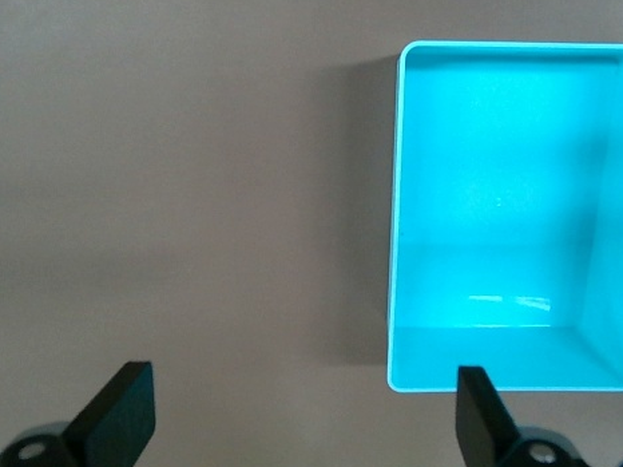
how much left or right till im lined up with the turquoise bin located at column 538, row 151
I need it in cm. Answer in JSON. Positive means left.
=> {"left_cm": -21.2}
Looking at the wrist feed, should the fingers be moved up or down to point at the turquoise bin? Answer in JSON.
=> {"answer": "up"}
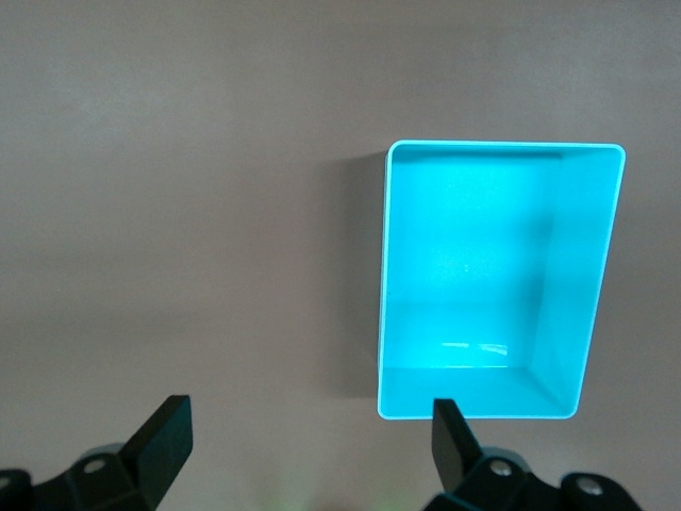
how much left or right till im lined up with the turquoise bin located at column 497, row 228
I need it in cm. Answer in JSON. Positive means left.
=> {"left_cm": -21.2}
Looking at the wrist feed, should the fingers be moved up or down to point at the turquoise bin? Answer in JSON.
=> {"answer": "up"}
